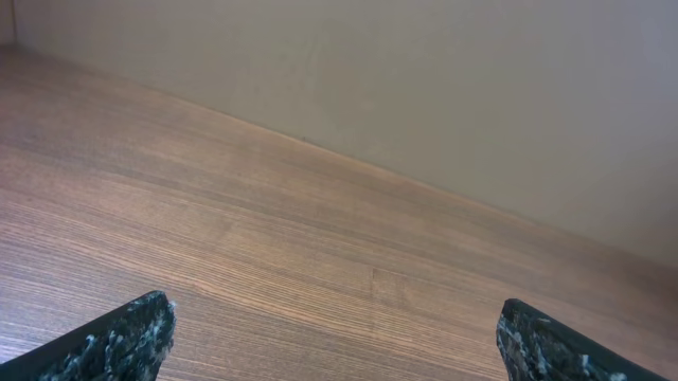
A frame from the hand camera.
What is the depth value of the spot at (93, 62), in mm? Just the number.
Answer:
578
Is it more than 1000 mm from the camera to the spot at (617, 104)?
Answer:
no
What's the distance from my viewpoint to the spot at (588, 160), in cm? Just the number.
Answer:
61.1
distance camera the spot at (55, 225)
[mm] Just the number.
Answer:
292
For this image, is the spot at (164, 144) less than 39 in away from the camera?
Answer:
yes
